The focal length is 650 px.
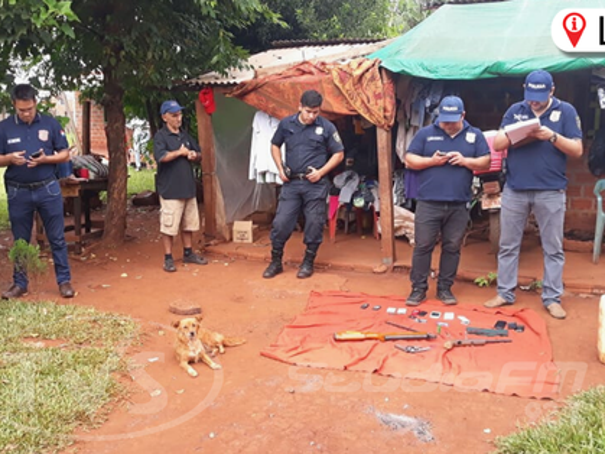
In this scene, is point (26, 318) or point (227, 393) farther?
point (26, 318)

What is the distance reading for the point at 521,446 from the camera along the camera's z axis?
3.30m

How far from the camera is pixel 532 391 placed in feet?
13.3

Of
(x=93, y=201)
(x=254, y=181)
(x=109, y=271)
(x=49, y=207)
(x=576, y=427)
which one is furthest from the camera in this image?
(x=93, y=201)

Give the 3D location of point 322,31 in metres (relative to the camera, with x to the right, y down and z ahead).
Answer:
(0.37, -3.60, 11.99)

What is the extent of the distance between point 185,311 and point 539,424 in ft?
10.4

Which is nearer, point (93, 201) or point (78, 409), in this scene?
point (78, 409)

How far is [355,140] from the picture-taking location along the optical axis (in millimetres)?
8726

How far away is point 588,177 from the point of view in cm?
770

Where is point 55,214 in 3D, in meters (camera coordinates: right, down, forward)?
(-2.25, -0.11, 5.91)

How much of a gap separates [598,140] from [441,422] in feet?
16.1

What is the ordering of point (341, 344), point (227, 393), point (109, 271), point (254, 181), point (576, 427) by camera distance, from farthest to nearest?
point (254, 181) > point (109, 271) > point (341, 344) > point (227, 393) > point (576, 427)

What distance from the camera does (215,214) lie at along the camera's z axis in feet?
27.5

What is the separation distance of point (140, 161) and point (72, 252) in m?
11.3

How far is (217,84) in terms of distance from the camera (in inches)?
304

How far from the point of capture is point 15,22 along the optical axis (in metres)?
5.76

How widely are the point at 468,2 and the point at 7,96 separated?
19.0 ft

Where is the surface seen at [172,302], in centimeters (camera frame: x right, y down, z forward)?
(-120, 70, 599)

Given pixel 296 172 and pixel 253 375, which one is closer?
pixel 253 375

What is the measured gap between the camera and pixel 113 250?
8.15m

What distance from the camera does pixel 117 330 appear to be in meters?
5.14

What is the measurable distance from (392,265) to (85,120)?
21.2 ft

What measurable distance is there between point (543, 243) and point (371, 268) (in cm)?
203
